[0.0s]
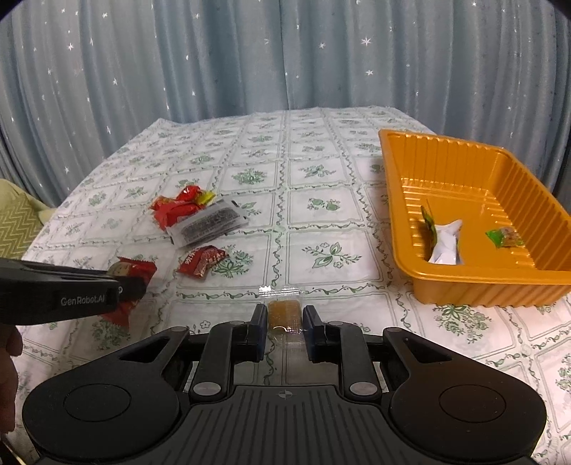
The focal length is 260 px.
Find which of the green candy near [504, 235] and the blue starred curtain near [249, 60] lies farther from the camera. The blue starred curtain.
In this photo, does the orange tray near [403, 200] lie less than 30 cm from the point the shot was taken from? Yes.
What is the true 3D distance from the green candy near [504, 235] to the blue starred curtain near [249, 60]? 74.9 cm.
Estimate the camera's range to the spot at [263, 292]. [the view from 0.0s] 22.3 cm.
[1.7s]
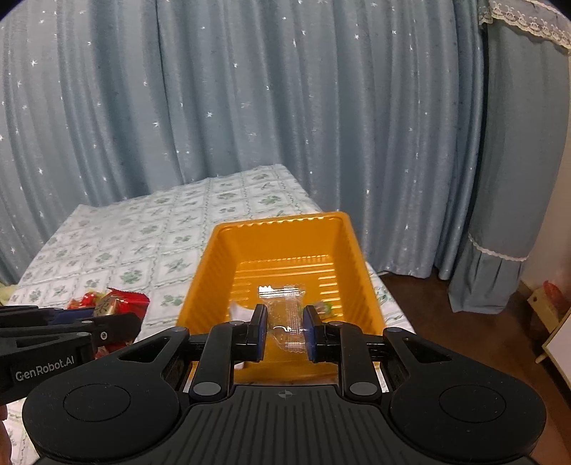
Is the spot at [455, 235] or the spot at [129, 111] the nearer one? The spot at [129, 111].
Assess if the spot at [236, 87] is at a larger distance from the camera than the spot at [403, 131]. No.
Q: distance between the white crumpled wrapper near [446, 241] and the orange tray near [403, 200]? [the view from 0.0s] 5.9 cm.
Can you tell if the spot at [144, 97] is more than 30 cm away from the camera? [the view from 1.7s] Yes.
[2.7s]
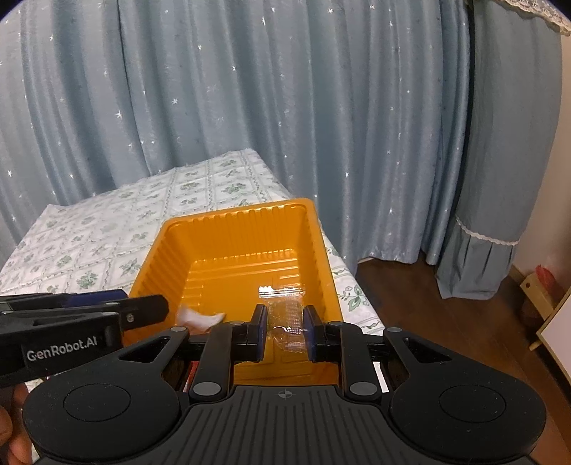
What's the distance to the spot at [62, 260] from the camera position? 43.3 cm.
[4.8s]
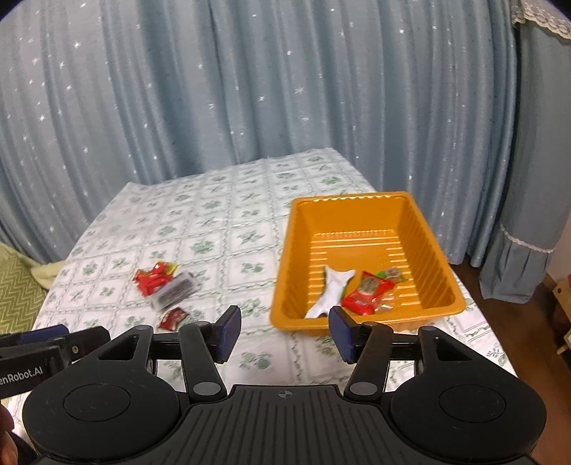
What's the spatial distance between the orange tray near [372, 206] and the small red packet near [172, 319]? 37.6 cm.
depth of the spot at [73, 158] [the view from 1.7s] 68.3 cm.
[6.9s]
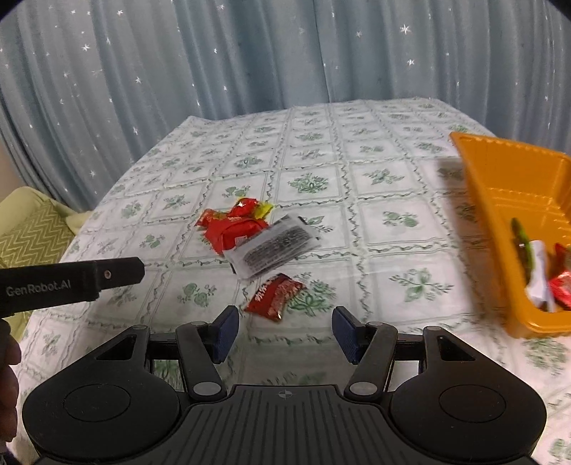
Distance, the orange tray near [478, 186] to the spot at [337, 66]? 62.2 cm.
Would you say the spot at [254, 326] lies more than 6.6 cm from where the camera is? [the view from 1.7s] Yes.
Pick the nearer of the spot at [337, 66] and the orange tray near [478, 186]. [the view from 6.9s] The orange tray near [478, 186].
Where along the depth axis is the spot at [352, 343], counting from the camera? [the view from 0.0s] 8.0 cm.
